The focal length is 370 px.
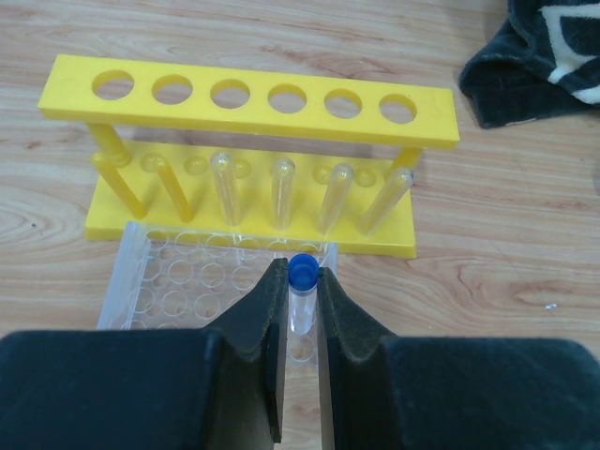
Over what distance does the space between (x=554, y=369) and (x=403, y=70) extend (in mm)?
364

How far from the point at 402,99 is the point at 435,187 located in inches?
4.21

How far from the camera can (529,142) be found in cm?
32.9

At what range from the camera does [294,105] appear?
0.319 metres

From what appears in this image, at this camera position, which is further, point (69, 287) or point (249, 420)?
point (69, 287)

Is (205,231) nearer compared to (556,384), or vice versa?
(556,384)

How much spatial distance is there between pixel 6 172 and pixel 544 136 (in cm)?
45.0

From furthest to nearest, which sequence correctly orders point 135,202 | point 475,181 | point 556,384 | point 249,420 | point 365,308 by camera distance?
point 475,181, point 365,308, point 135,202, point 249,420, point 556,384

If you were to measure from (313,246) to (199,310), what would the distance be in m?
0.088

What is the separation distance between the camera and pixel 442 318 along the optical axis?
0.256m

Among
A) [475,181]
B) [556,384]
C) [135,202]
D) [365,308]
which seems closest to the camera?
[556,384]

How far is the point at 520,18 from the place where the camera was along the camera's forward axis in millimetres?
320

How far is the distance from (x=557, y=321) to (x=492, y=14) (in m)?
0.331

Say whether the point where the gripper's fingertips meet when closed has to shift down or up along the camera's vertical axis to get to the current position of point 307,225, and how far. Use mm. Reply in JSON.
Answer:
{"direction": "up", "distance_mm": 21}

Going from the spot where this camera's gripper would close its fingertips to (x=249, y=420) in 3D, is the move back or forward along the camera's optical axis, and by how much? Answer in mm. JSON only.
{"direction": "back", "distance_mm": 89}

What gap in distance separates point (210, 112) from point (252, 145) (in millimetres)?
104

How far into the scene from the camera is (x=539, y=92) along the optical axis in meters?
0.330

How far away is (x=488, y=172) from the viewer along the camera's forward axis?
0.312 metres

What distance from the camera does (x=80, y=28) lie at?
333 millimetres

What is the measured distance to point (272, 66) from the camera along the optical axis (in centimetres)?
33.6

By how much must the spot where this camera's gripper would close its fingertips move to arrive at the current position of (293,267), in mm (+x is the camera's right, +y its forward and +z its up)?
(-4, 1, 2)

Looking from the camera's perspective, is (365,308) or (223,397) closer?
(223,397)

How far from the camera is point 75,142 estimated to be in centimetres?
28.5

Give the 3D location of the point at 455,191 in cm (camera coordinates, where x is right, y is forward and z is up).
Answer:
(12.3, 30.0, 3.0)

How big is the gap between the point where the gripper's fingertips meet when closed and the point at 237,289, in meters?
0.113

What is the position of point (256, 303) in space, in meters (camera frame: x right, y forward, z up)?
(-0.014, 0.101, -0.021)

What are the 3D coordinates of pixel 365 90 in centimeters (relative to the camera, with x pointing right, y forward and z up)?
(3.4, 21.2, 8.0)
